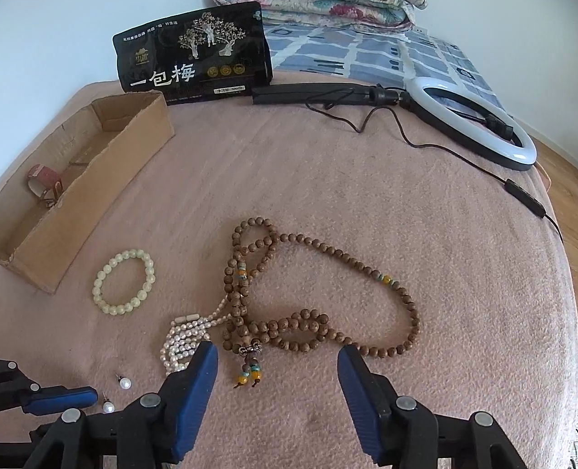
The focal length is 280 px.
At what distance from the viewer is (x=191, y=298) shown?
0.632 ft

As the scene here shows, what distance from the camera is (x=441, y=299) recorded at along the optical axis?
19.0 cm

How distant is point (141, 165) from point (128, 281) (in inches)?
5.91

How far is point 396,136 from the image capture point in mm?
321

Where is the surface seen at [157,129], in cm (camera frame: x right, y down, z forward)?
(-15.2, -13.0, 29.0)

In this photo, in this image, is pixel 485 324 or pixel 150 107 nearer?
pixel 485 324

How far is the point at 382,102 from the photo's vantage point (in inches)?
14.37

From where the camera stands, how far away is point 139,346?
0.170 meters

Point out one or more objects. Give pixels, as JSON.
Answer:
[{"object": "brown wooden bead necklace", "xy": [309, 317]}]

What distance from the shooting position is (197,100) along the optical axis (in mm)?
386

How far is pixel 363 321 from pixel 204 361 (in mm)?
120

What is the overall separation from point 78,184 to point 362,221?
253 millimetres

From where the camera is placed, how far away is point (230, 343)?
0.552 feet

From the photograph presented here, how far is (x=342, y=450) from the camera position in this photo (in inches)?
5.17

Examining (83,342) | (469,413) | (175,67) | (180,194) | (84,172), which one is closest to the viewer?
(469,413)

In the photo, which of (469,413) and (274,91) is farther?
(274,91)

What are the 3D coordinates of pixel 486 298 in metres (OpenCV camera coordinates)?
(0.168, 0.047, 0.189)

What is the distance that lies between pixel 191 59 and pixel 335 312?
1.293 ft
